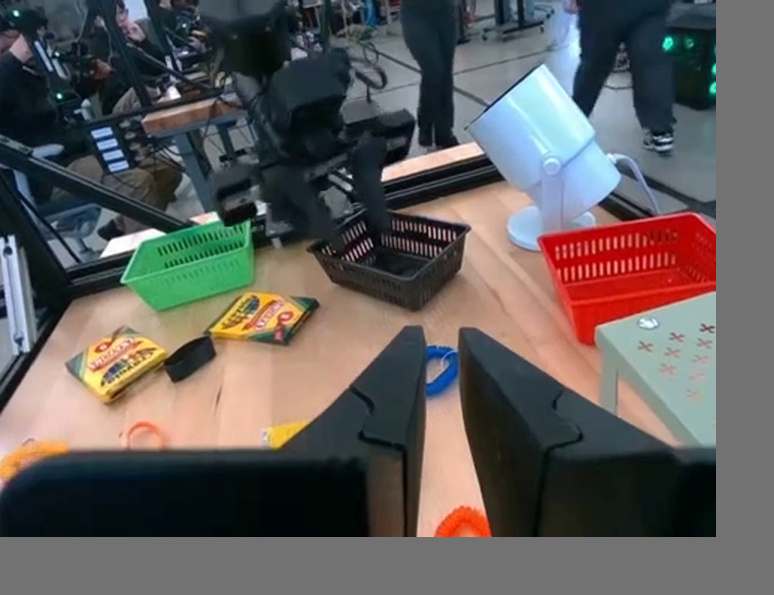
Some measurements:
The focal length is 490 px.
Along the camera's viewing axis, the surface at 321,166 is 40.5 centimetres out.
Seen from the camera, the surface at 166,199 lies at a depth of 209.1 centimetres.
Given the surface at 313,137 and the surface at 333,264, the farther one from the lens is the surface at 333,264.
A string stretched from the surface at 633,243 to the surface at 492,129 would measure 18.1 centimetres.
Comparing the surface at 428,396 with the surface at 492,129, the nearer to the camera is the surface at 428,396.
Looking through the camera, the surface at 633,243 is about 44.9 centimetres away.
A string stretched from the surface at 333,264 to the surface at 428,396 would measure 20.2 centimetres.
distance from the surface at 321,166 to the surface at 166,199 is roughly 186.1 centimetres
